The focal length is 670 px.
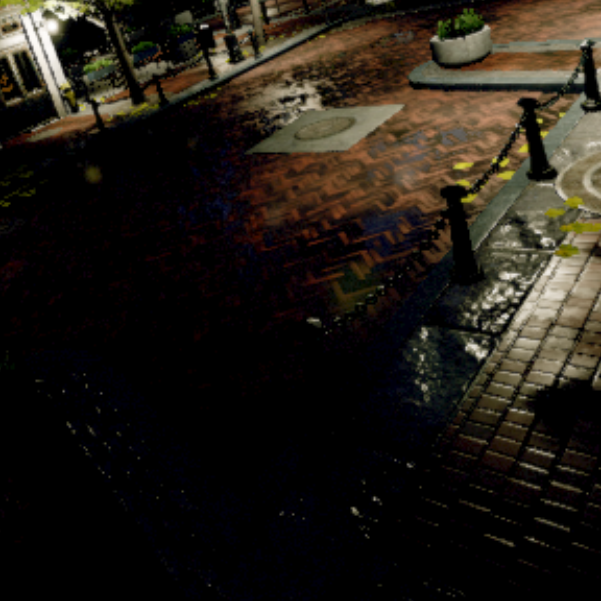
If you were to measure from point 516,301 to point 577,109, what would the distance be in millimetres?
4313

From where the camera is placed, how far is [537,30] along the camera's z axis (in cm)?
1322

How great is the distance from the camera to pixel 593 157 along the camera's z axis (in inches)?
281

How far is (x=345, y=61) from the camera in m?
15.5

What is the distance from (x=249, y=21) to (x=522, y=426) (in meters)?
29.0

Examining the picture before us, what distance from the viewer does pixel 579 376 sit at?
456cm

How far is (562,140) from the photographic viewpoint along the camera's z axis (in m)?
7.72

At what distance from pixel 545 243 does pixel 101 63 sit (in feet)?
55.4

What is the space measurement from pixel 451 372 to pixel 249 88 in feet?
41.1

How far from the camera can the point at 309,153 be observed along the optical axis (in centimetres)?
1014

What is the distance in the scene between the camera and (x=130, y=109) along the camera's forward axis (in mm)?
16715

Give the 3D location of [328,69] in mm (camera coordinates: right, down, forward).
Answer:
(648, -5507, 15199)

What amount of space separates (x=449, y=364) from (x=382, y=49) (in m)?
12.6

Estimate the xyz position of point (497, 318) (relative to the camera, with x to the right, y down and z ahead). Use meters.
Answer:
(1.42, 0.07, 5.22)

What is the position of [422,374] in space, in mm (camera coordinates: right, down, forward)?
(806, 448, 4883)

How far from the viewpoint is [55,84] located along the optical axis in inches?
719

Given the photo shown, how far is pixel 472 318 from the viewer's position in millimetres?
5293
